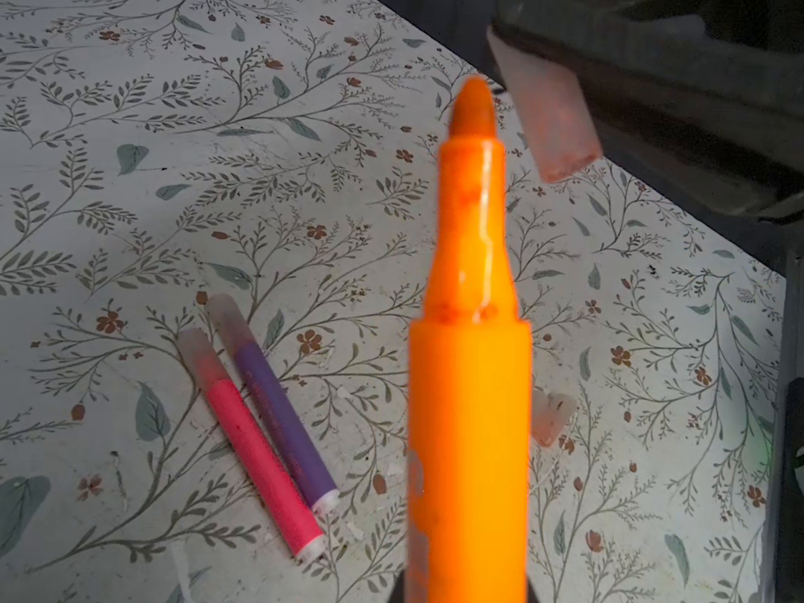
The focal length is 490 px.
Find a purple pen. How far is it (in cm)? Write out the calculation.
Location: (282, 422)
Edge pixels: (213, 297), (330, 511)
Apparent size = sqrt((330 - 213)**2 + (511 - 297)**2) = 244 px
Physical size ~ 13.9 cm
Depth = focal length * physical size / apparent size = 490 * 13.9 / 244 = 27.9 cm
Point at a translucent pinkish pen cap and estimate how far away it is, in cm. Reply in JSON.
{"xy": [196, 350], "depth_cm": 26.4}
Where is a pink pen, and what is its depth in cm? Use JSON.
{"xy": [292, 516], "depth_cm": 23.2}
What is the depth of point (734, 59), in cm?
9.4
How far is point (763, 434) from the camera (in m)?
0.39
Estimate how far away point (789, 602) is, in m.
0.30
